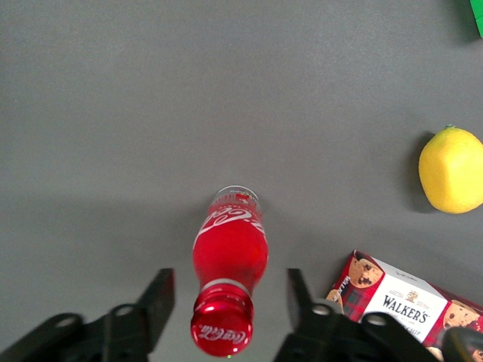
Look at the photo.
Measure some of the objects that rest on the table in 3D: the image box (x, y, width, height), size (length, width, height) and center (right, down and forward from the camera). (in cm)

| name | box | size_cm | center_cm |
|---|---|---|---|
| red coca-cola bottle | [191, 186, 77, 171] | [4.9, 3.9, 18.2] | [-0.7, 3.9, 21.7] |

